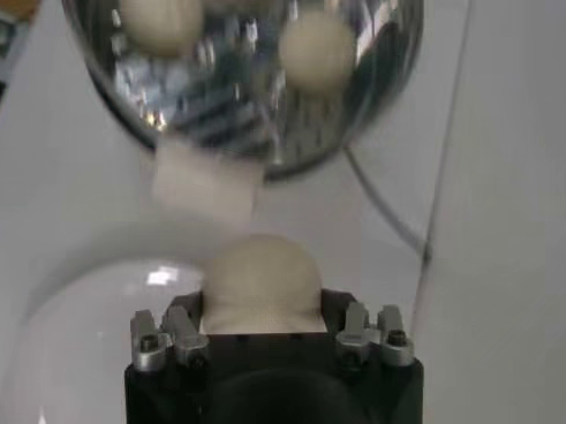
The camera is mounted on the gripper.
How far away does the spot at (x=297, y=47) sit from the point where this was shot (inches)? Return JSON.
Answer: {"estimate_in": 14.1}
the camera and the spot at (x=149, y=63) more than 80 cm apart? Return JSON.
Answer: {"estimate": false}
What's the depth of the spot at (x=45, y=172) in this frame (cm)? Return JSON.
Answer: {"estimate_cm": 44.3}
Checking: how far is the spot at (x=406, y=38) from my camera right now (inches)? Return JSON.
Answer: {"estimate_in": 12.7}
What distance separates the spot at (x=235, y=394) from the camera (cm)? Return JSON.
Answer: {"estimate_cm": 12.6}
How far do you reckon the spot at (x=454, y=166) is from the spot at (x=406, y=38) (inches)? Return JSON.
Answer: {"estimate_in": 12.3}
